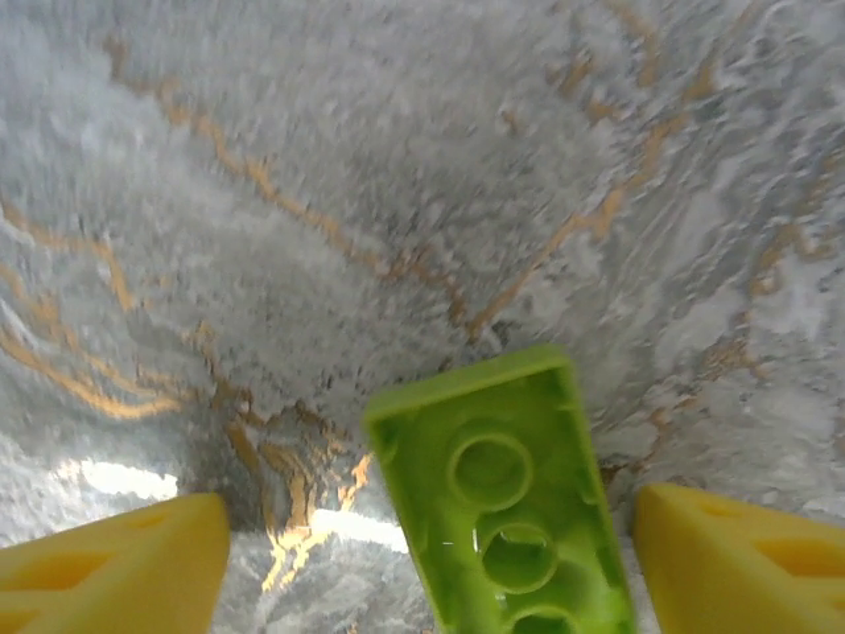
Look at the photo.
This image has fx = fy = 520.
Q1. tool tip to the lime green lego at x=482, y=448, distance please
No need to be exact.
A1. 2 cm

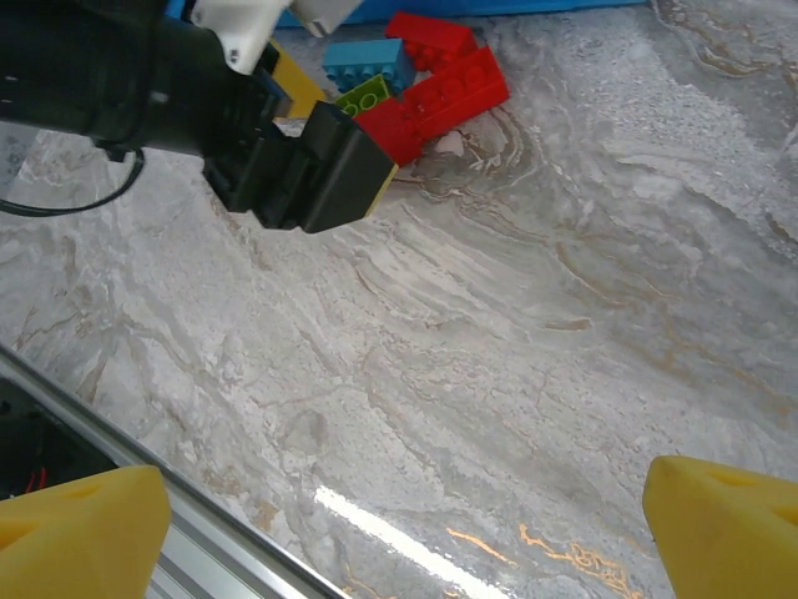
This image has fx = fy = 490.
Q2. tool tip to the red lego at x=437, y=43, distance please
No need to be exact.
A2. 31 cm

